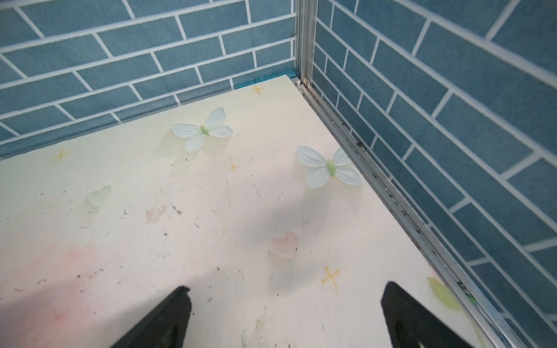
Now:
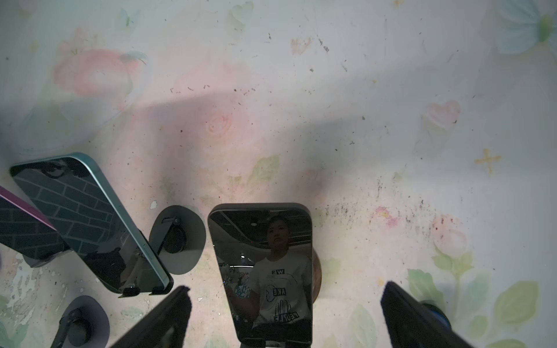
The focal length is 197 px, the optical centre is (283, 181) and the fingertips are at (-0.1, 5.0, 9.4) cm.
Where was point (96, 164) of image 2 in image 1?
out of view
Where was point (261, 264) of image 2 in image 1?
out of view
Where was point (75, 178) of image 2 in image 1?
out of view
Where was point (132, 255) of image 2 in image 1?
out of view
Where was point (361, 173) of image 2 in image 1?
[223, 334]
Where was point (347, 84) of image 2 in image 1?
[200, 239]
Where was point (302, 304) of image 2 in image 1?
out of view
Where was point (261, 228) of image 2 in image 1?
out of view
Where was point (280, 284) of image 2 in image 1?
out of view
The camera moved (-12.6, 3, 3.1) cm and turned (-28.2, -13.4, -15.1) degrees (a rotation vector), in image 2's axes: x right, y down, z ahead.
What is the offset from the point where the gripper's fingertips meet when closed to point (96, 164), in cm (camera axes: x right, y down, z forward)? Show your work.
In image 1: out of view, so can't triangulate
Estimated depth ≈ 15.0 cm
Right of the camera = (x - centre x) · depth / focal length = (96 - 283) · 15.0 / 197 = -14.2 cm
Down from the camera = (y - centre y) · depth / focal length = (164 - 181) · 15.0 / 197 = -1.3 cm
Offset = (right, down, depth) - fingertips = (-14.2, -1.3, 15.0) - (-0.1, 5.0, 9.4) = (-14.1, -6.3, 5.6) cm
If I closed now, would that point be between the fingertips? no
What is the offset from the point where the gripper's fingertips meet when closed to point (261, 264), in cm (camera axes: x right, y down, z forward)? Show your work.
In image 1: out of view, so can't triangulate
Estimated depth ≈ 14.1 cm
Right of the camera ≈ -1.6 cm
Down from the camera ≈ 5.5 cm
Offset = (right, down, depth) - fingertips = (-1.6, 5.5, 14.1) - (-0.1, 5.0, 9.4) = (-1.5, 0.5, 4.7) cm
If I closed now, would that point be between the fingertips? no
